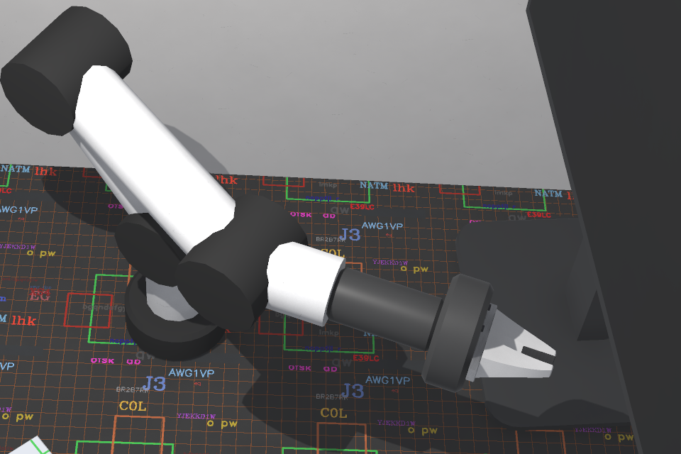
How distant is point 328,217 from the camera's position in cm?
135.8

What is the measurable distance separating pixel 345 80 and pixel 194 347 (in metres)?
0.39

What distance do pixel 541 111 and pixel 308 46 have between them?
0.26 m

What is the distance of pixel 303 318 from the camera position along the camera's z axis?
103.7cm

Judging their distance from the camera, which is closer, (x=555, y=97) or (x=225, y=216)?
(x=225, y=216)

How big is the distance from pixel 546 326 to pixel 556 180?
37.1cm

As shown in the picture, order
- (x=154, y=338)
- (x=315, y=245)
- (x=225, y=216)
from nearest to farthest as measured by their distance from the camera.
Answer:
(x=225, y=216), (x=154, y=338), (x=315, y=245)

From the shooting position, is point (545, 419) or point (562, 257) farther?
point (562, 257)

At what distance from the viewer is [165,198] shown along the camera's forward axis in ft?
3.43

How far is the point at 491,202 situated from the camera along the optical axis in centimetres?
138.5

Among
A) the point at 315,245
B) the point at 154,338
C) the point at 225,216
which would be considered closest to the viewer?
the point at 225,216

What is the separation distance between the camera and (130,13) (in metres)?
1.42

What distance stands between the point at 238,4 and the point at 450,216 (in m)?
0.29

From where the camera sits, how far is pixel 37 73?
1.06m

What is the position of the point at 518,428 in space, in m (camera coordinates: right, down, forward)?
(0.150, 0.169, 1.228)

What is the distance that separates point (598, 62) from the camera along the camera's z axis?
1167 mm

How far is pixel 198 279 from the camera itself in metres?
1.03

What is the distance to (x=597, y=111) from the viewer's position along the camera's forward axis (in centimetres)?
117.3

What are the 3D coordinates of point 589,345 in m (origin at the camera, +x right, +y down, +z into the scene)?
(0.219, 0.104, 1.282)

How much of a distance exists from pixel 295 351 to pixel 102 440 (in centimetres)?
18.3

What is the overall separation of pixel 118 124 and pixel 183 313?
0.22 metres

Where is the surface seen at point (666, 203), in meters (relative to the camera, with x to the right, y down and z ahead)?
(0.228, -0.016, 1.023)

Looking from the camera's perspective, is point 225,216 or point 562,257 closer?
point 225,216
